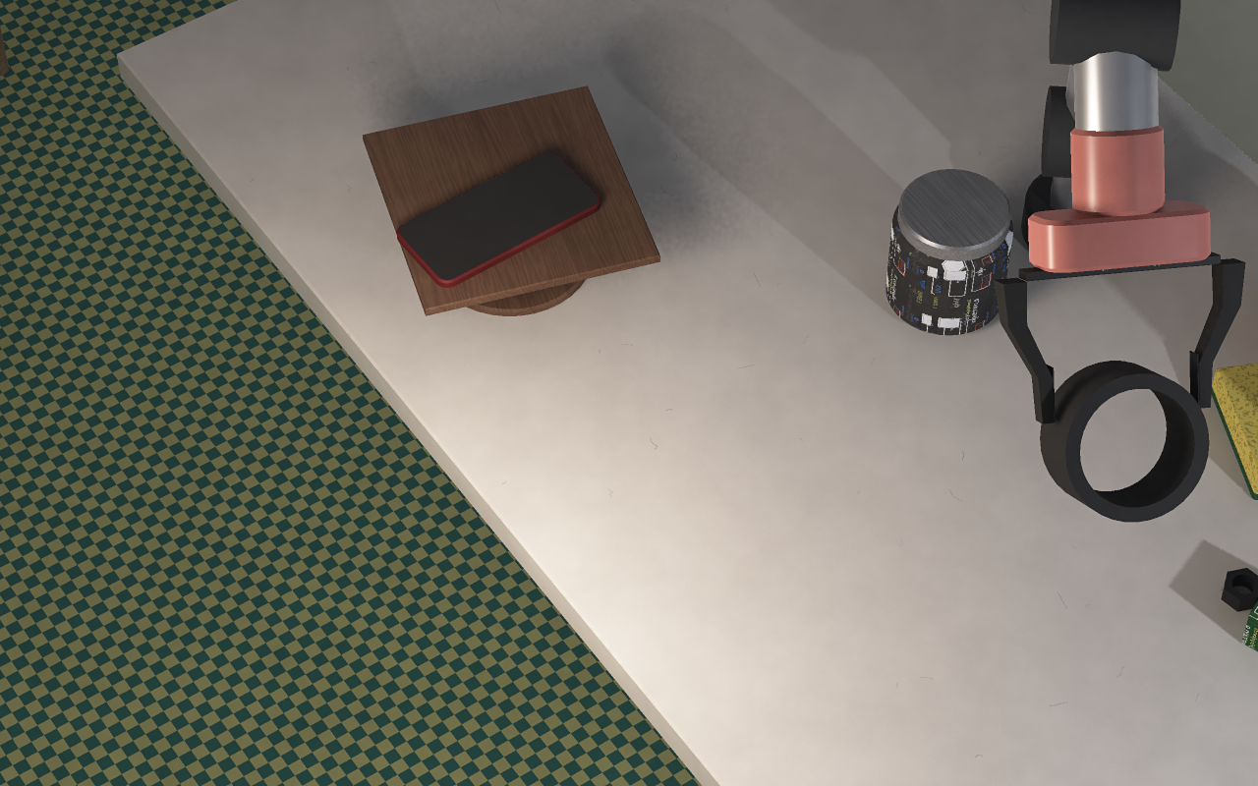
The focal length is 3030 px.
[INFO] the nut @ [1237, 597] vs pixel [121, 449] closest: the nut @ [1237, 597]
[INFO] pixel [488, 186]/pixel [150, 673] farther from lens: pixel [150, 673]
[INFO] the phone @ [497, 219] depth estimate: 2.23 m
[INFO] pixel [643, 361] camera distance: 2.25 m
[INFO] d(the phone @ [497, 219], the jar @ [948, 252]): 0.33 m
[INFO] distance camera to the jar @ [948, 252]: 2.19 m
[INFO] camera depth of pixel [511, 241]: 2.22 m
